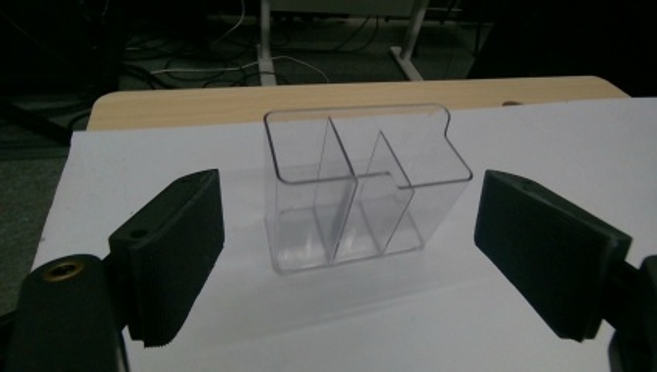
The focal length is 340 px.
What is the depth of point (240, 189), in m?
0.292
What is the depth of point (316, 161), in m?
0.248
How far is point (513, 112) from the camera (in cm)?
43.6
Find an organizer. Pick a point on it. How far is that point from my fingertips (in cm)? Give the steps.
Where the fingertips would meet: at (358, 192), depth ≈ 11.2 cm
Organizer: at (329, 182), depth ≈ 17.6 cm
Forward = object depth - fingertip depth = 17.6 - 11.2 = 6.4 cm
Right of the fingertips ≈ -1.0 cm
Down from the fingertips ≈ -0.4 cm
Distance = sqrt(forward^2 + right^2 + down^2) = sqrt(6.4^2 + (-1.0)^2 + (-0.4)^2) = 6.5 cm
